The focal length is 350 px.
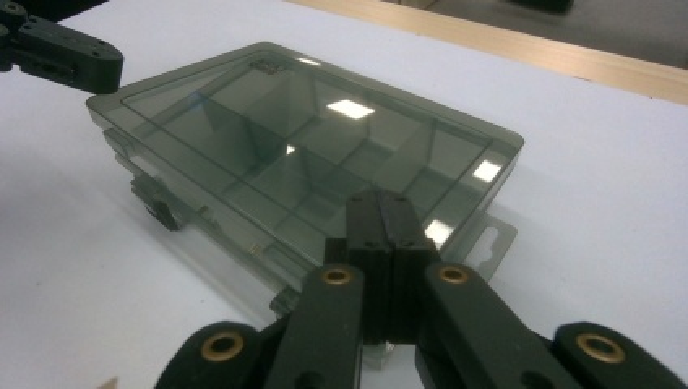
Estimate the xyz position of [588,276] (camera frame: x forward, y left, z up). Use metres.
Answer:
(0.184, -0.128, -0.043)

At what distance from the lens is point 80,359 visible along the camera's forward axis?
0.564 feet

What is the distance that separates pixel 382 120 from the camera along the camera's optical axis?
0.691ft

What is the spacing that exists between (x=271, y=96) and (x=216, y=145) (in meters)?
0.057

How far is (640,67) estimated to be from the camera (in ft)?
1.070

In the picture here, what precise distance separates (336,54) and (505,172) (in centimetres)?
21.9

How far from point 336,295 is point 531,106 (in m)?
0.268

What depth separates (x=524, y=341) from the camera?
0.052m

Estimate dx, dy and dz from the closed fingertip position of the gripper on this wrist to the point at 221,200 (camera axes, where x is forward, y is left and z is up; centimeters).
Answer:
(6.0, 6.8, 0.4)

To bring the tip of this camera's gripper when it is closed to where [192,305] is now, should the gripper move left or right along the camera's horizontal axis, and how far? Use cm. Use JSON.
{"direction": "left", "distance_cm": 8.9}

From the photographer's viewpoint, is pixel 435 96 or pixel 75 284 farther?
pixel 435 96

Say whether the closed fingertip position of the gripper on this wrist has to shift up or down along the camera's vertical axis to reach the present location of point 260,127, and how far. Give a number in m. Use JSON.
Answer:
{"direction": "up", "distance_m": 0.047}

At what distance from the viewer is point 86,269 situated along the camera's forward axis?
0.668 ft

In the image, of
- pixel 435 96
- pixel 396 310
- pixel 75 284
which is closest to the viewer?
pixel 396 310

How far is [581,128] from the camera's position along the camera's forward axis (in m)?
0.252

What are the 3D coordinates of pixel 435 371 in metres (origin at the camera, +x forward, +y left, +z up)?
(0.068, -0.018, -0.034)

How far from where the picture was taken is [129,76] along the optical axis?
33.4cm

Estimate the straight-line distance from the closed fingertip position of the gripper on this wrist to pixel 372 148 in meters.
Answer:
0.093

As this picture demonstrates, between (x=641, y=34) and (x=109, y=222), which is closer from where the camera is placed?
(x=109, y=222)

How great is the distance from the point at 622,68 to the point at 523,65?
0.106 meters

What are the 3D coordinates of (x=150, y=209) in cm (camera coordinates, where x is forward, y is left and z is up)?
(20.0, 11.0, -0.9)

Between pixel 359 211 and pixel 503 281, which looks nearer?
pixel 359 211

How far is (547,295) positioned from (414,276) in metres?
0.140

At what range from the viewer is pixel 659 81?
1.021 feet

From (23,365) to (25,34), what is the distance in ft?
0.518

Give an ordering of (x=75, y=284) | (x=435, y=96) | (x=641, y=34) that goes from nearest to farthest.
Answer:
(x=75, y=284), (x=435, y=96), (x=641, y=34)

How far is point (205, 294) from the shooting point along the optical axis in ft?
0.622
